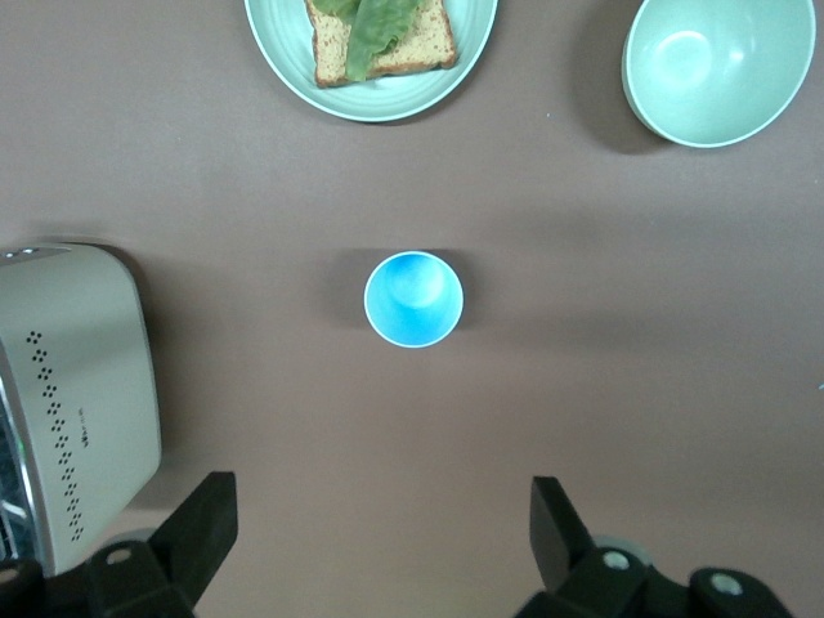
Where does the blue cup seen at column 413, row 296 lie vertically with respect to the gripper's line of approach, according to the wrist camera, in inches? No need to be exact. Number only. Use signs: + is up.
=> 2
please estimate depth for the blue cup seen at column 413, row 296
Answer in inches. No need to be exact. Number only.
=> 18
The toaster seen at column 79, row 398: how far in front of the fingers, along the direction the hand points, in inches? No need to be exact. Number only.
=> 8
Camera view: the toaster seen at column 79, row 398 left or right of the gripper?
=> left
